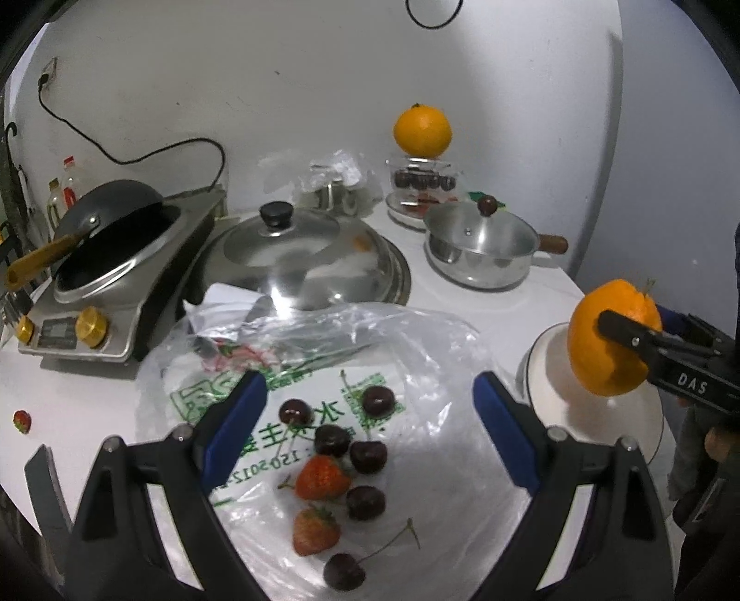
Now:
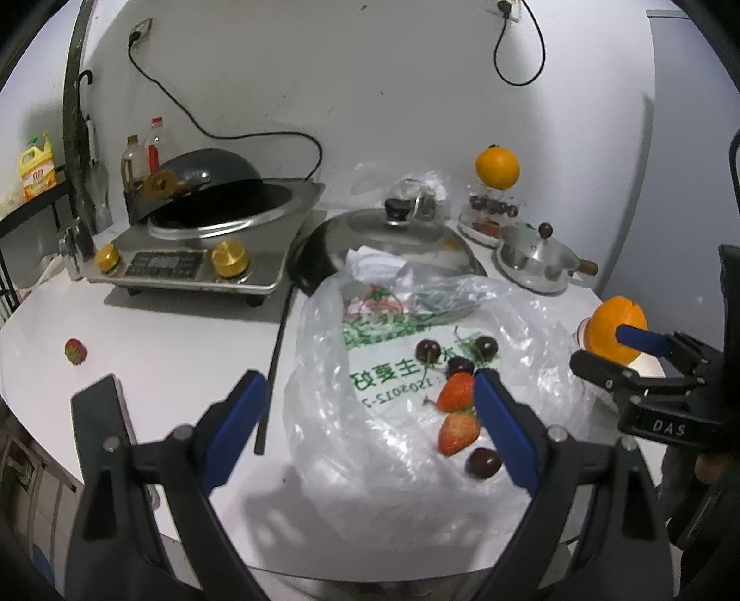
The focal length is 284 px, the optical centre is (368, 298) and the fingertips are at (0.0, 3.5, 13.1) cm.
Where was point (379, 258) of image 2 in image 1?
[224, 305]
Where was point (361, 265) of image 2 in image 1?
[205, 315]
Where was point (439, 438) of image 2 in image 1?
[293, 536]
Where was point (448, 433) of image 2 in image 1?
[296, 537]
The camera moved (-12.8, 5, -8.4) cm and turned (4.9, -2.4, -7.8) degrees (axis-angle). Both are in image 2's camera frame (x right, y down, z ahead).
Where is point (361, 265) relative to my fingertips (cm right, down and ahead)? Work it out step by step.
Same point in image 1: (205, 315)
Lens distortion: too large to triangulate
Depth by eye ≈ 30.7 cm
Right of the camera = (x − centre x) × depth / focal length = (361 − 368) × 30.7 / 284 = -0.8 cm
Down from the camera = (y − centre y) × depth / focal length = (265 − 298) × 30.7 / 284 = -3.6 cm
Offset = (right, down, depth) − fingertips = (-0.8, -3.6, 30.7) − (0.0, 3.5, 13.1) = (-0.8, -7.1, 17.6) cm
Would the fingertips close on that exact spot? no
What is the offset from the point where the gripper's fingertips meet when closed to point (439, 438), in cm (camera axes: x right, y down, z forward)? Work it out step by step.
Same point in image 1: (293, 536)
Lens distortion: too large to triangulate
Depth by eye ≈ 21.1 cm
Right of the camera ≈ 5.9 cm
Down from the camera ≈ 11.6 cm
Offset = (right, down, depth) − fingertips = (5.9, 11.6, 21.1) − (0.0, 3.5, 13.1) = (5.9, 8.1, 8.0) cm
Would the fingertips close on that exact spot? no
